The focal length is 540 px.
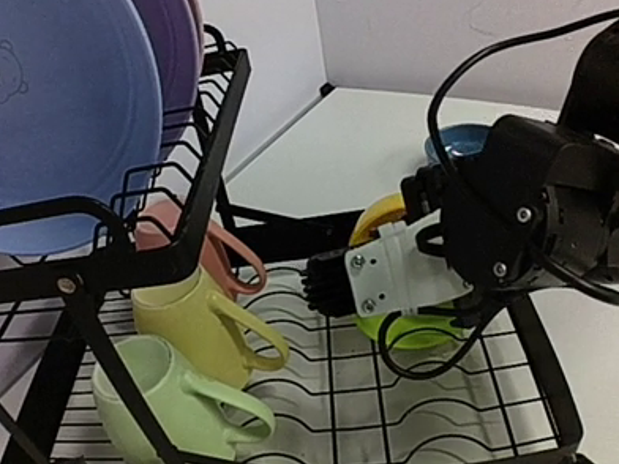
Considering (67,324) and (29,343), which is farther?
(29,343)

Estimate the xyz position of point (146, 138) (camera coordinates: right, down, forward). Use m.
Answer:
(-0.075, -0.043, 0.238)

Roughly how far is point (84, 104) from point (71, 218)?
0.07 meters

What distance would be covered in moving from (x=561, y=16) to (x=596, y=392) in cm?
59.8

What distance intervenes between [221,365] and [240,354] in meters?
0.02

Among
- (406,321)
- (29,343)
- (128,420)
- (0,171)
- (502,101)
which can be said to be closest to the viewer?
(0,171)

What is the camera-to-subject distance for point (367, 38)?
0.92m

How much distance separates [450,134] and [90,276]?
1.879 feet

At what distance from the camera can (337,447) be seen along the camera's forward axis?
1.250ft

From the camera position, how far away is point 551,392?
33.9cm

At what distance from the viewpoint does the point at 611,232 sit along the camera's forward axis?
0.22 m

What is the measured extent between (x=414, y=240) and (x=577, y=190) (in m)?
0.10

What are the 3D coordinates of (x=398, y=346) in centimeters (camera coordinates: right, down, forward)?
(7.5, 9.6, 44.2)

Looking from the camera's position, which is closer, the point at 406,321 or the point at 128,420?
the point at 128,420

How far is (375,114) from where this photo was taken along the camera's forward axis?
855mm

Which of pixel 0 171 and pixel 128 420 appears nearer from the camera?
pixel 0 171

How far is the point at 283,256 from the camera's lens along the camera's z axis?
54.8 centimetres

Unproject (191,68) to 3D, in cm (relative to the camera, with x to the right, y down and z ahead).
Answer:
(-6.6, -9.0, 28.5)

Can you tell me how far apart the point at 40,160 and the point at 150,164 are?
71 mm

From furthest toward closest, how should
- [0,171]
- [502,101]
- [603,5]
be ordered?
[502,101] > [603,5] > [0,171]

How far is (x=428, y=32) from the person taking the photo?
2.802ft

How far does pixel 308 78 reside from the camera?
945 millimetres

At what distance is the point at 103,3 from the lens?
0.20m
